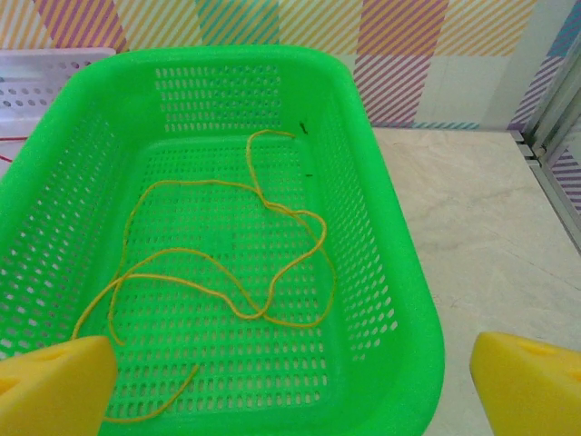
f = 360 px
fingertip-to-green basket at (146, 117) lateral offset (centimetres) = 15.7 to the left
the green basket ahead of fingertips along the tool axis (centimetres) = 33.2
